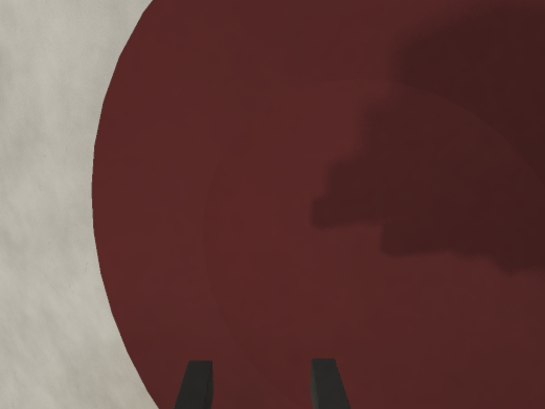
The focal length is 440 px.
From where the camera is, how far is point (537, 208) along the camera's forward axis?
0.136m

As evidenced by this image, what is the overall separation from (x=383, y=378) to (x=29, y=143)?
0.253 metres

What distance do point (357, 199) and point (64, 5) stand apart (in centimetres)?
19.1

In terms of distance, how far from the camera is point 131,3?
211 mm

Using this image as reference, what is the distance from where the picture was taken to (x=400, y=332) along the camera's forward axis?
16.9cm

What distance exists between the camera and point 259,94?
17.8cm

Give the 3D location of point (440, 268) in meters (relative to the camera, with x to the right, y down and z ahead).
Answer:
(0.060, 0.023, 0.155)

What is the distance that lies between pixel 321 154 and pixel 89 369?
0.797 feet

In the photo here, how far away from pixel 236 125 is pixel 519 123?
10.6 centimetres

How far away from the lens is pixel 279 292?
196 mm

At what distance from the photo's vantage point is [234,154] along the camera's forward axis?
0.632ft

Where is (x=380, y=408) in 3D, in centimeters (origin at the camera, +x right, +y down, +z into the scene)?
(4.5, 8.6, 18.1)

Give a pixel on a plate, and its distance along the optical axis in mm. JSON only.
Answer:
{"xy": [367, 206], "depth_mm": 165}

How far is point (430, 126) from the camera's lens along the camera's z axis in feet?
0.483

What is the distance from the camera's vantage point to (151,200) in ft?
0.704
